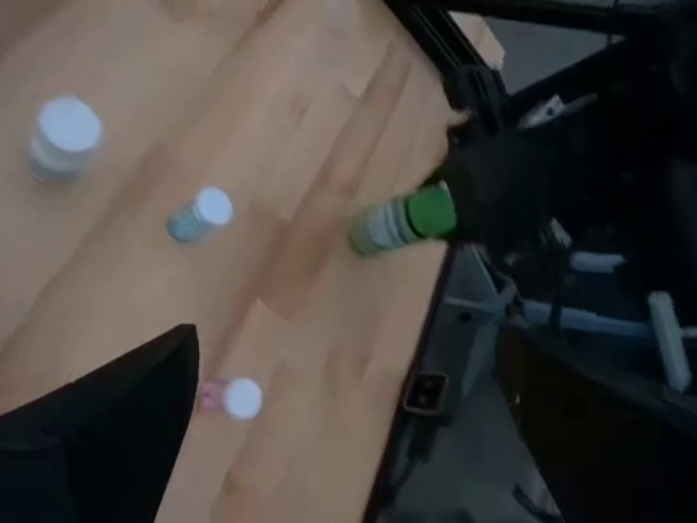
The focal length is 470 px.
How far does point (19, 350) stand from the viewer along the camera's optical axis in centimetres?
27.8

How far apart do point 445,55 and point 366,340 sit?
0.415 m

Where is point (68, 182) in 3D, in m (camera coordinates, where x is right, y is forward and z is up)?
(-0.197, 0.316, 0.056)

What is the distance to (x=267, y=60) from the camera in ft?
1.507

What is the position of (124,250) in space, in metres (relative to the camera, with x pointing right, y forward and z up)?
(-0.165, 0.333, 0.008)

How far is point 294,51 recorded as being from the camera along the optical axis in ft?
1.594

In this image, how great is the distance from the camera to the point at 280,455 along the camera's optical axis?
0.390 metres

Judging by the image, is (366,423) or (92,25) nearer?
(92,25)

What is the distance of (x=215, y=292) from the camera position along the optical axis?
1.235 feet

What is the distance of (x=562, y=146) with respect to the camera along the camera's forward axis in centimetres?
31.2

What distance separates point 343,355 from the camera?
17.94 inches

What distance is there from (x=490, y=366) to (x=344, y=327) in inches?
69.95

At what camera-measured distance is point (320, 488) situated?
41.0 centimetres

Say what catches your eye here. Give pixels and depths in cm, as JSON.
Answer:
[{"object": "green bottle", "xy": [402, 223], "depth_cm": 43.1}]

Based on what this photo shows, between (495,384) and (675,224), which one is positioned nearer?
(675,224)

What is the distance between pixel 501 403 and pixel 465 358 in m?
0.322
